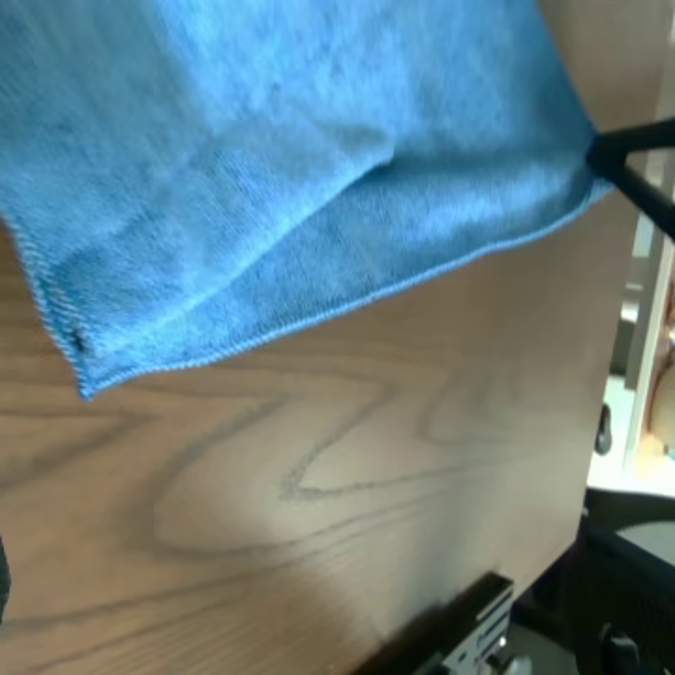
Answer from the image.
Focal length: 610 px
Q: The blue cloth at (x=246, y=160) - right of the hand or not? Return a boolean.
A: false
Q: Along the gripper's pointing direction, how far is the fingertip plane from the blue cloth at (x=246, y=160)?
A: 15.7cm
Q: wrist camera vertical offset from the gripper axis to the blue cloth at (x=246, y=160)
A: up: 3.3cm
